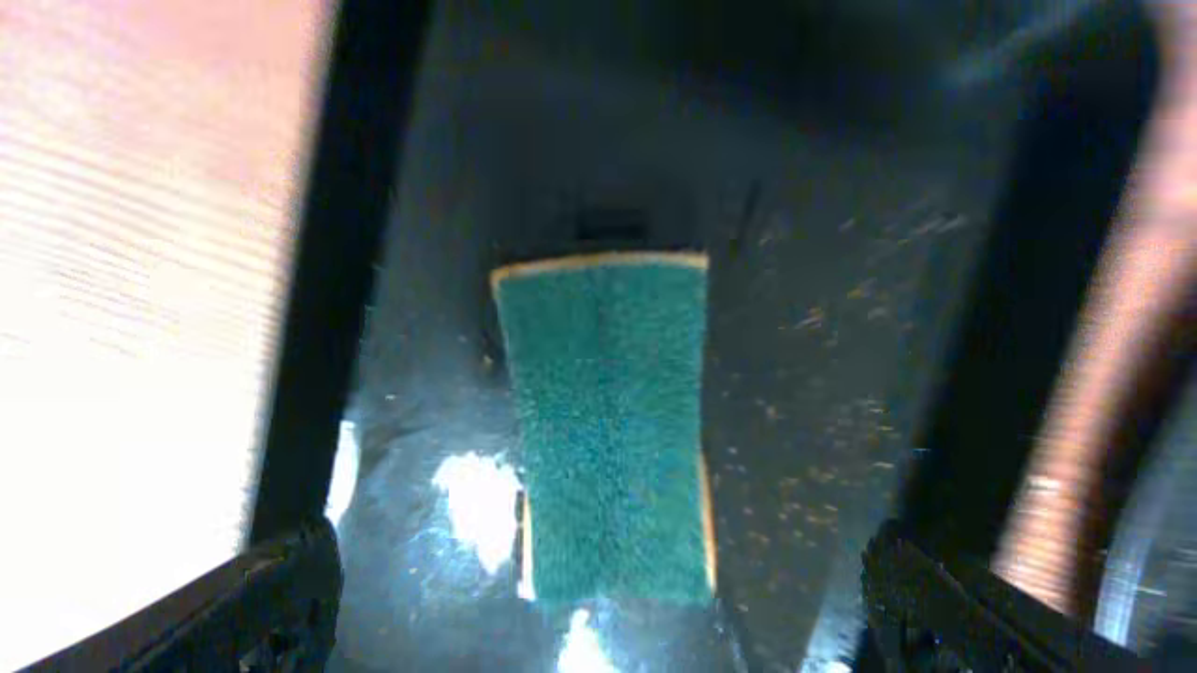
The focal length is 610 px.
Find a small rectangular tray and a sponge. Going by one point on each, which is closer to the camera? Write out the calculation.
Small rectangular tray: pixel (844, 374), depth ≈ 18.4 cm
Sponge: pixel (608, 430), depth ≈ 15.8 cm
Depths: 15.8 < 18.4
Closer to the camera: sponge
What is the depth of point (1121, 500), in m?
0.19
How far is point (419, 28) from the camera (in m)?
0.17
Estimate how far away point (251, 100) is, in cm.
17.1
